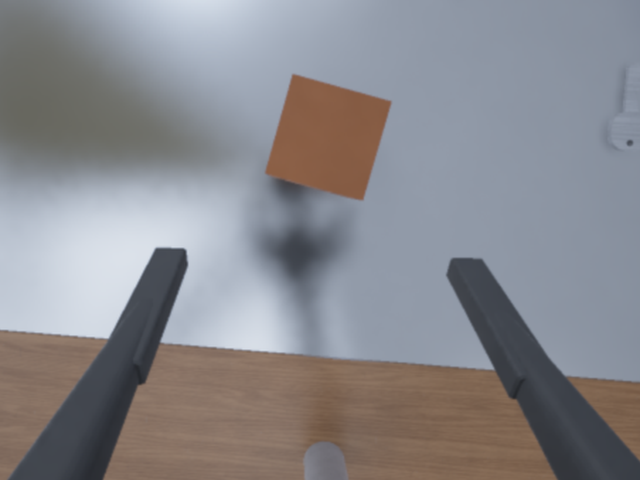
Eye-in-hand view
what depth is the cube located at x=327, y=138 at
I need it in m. 0.199m.
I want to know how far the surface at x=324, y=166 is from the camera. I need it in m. 0.201m.
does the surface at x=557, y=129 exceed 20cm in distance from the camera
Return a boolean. True
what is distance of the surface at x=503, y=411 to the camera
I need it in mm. 976mm.
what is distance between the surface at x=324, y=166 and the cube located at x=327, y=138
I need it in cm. 1.4cm.
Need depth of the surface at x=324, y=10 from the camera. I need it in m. 0.238m.
